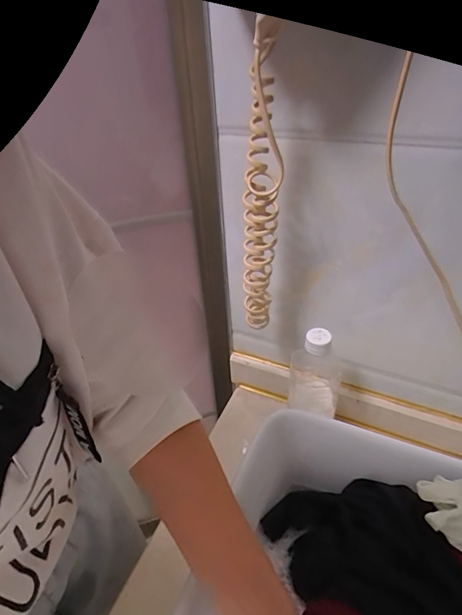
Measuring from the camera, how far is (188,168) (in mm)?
563

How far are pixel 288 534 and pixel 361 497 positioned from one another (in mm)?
90

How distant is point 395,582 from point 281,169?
0.393 meters

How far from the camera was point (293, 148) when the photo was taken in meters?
0.397

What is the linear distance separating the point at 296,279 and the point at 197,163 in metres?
0.217

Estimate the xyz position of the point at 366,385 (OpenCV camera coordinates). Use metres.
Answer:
(0.199, 0.115, 0.559)

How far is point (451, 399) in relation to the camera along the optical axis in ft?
1.678

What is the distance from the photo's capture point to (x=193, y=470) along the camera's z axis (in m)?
0.307

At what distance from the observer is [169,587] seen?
1.423 feet

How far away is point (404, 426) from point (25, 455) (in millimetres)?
509

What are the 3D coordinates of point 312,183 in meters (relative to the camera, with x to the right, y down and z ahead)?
(0.085, -0.130, 0.399)

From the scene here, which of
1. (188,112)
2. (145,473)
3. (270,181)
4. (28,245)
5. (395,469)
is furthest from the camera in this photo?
(188,112)

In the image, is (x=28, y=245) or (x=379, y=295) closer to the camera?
(x=28, y=245)

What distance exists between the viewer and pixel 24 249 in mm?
213

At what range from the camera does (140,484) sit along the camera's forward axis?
12.48 inches

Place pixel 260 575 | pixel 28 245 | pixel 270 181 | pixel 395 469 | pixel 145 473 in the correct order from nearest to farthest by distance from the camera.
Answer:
pixel 28 245 → pixel 260 575 → pixel 145 473 → pixel 270 181 → pixel 395 469

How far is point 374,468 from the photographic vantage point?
1.399ft

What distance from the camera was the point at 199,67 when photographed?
456 millimetres

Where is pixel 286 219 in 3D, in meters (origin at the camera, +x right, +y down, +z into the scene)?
(0.066, -0.105, 0.452)

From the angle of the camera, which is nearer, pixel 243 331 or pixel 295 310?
pixel 295 310

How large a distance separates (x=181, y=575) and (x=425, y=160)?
0.521 meters

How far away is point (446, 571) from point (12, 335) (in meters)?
0.398

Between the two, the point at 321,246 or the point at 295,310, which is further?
the point at 295,310
